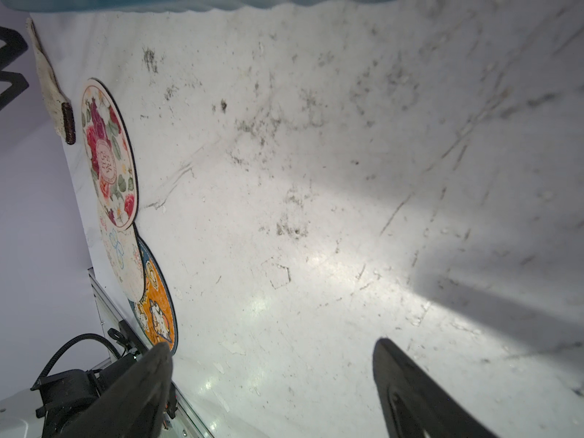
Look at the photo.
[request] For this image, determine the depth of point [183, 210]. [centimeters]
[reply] About 21.9 cm.
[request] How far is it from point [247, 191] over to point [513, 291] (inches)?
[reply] About 5.3 in.
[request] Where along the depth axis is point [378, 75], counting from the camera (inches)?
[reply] About 4.0 in.
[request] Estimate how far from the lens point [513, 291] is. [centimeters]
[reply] About 9.6 cm.
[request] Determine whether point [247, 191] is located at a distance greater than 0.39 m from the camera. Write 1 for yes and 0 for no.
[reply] 0
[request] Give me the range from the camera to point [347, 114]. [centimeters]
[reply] About 11.3 cm.
